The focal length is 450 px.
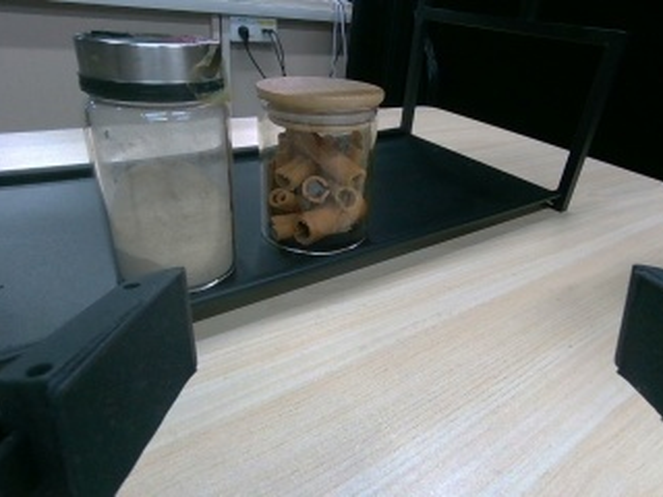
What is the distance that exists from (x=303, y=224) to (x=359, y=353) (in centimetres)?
10.6

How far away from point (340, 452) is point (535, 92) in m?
1.065

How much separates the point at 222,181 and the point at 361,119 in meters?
0.096

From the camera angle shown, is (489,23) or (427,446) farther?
(489,23)

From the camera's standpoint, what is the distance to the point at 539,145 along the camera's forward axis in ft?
2.327

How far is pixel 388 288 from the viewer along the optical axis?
0.960ft

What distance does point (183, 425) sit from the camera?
190 millimetres

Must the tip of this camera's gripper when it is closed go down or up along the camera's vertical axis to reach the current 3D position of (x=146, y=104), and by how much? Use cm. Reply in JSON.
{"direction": "up", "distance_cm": 7.2}

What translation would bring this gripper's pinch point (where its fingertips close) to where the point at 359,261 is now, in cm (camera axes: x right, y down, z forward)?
(0.1, 0.2, 20.3)

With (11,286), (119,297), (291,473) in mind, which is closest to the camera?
(119,297)

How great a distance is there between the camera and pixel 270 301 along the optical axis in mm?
272

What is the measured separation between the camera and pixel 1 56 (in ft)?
4.255

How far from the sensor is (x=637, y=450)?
0.188m

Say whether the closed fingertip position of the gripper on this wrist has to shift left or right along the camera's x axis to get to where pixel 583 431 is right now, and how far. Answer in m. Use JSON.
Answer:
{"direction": "right", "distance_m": 0.096}

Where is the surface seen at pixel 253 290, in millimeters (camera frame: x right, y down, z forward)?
(-44, 24, 262)

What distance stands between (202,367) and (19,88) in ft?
4.893

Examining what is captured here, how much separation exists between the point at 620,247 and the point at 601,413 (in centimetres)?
23.1

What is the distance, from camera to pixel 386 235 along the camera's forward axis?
35.4 centimetres

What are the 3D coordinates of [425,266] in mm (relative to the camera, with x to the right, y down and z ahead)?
(69, 13, 324)

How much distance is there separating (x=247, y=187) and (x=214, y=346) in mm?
216

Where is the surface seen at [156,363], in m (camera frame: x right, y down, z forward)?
(-0.030, 0.020, 0.080)

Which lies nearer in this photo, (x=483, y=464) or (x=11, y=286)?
(x=483, y=464)

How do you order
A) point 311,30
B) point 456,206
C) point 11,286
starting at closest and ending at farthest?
point 11,286
point 456,206
point 311,30

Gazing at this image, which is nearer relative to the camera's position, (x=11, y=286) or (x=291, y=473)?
(x=291, y=473)

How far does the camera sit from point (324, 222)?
30.4 centimetres

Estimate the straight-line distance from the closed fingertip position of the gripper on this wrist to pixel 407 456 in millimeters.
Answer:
104

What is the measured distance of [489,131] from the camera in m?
0.772
